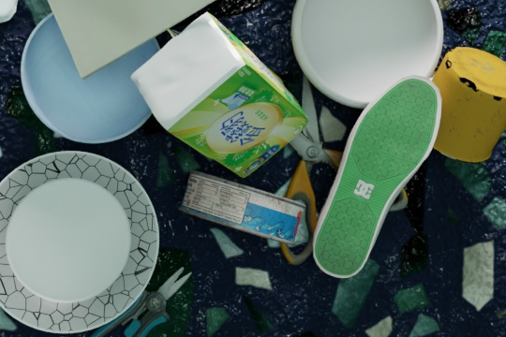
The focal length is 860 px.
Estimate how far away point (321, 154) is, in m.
0.989
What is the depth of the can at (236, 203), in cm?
91.9
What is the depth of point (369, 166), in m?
0.910
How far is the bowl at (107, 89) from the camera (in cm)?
93.2
